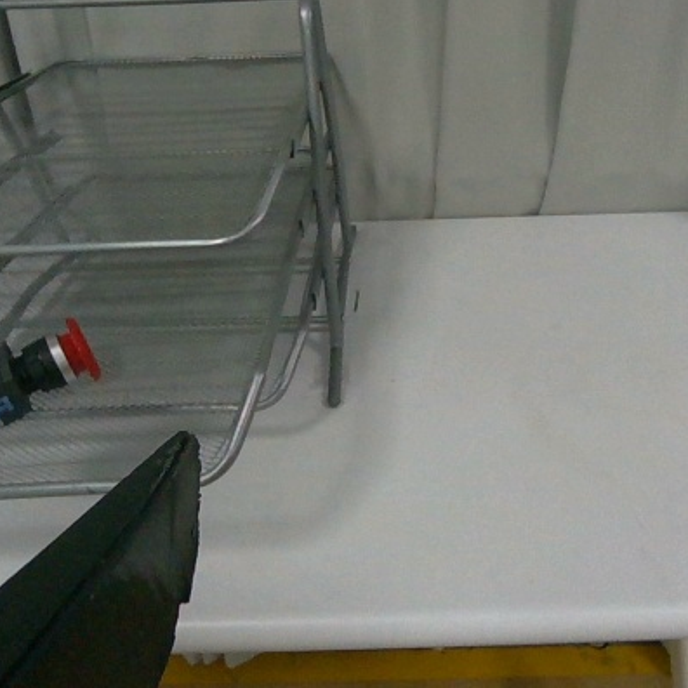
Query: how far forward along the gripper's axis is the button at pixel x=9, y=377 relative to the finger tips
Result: 21.1 centimetres
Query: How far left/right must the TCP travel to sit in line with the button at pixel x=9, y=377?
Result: left: 21.4 centimetres
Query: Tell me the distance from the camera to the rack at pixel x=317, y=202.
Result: 49.6 centimetres
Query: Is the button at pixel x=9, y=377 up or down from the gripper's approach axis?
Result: down
